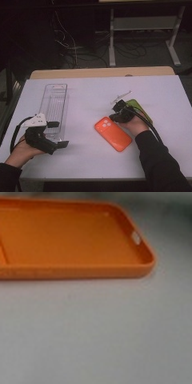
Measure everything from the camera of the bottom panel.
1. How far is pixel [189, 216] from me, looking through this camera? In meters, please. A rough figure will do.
0.39 m
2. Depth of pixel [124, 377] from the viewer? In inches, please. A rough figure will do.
9 in
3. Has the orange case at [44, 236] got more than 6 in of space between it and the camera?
yes
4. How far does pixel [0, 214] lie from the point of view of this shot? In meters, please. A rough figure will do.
0.29 m
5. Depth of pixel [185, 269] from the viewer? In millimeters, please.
327 mm
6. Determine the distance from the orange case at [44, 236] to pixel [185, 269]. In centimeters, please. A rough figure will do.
11 cm
